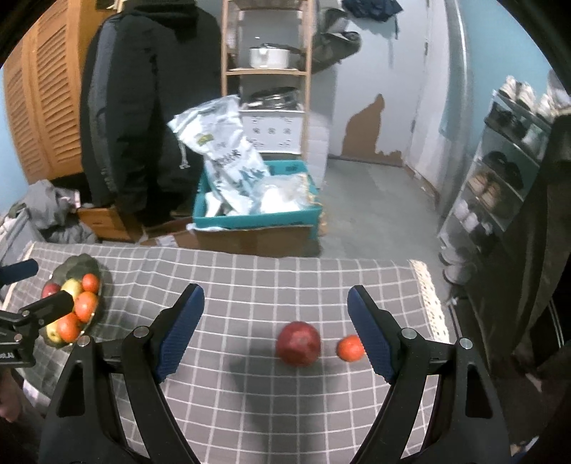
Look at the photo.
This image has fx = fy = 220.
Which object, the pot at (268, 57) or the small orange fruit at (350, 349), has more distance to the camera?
the pot
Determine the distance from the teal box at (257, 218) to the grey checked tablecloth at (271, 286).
22.3 cm
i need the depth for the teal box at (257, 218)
56.8 cm
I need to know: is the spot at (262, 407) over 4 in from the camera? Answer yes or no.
yes
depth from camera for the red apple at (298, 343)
27.6 cm
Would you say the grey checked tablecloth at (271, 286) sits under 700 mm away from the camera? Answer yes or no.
yes
